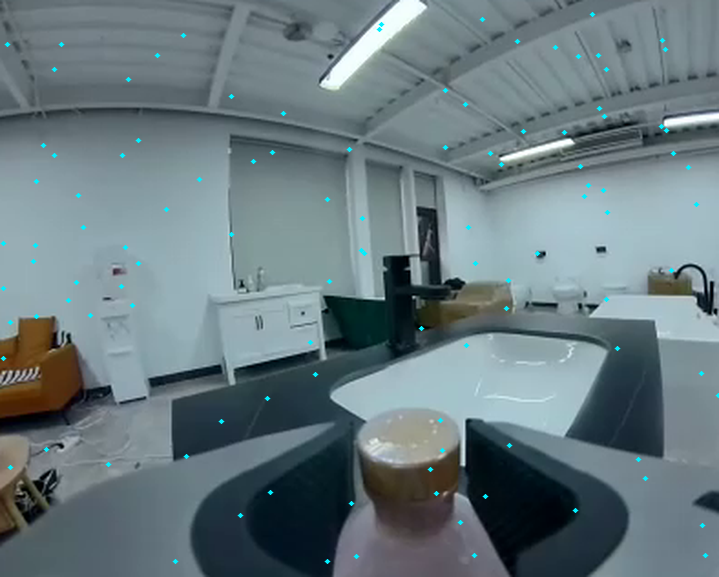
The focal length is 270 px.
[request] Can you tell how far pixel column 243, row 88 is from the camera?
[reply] 8.0 feet from the camera.
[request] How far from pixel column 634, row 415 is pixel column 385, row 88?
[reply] Roughly 11.0 feet in a straight line.
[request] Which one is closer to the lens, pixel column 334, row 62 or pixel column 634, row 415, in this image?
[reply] Pixel column 634, row 415, by the look of it.
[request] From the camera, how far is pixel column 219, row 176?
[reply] It's 8.9 feet away.
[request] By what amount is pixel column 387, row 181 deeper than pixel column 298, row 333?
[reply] Something like 4.3 feet.
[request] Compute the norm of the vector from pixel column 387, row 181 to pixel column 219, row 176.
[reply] Around 7.7 feet.
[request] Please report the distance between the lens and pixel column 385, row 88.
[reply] Looks like 8.6 feet.
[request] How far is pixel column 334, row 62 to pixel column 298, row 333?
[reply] Straight line: 7.9 feet.
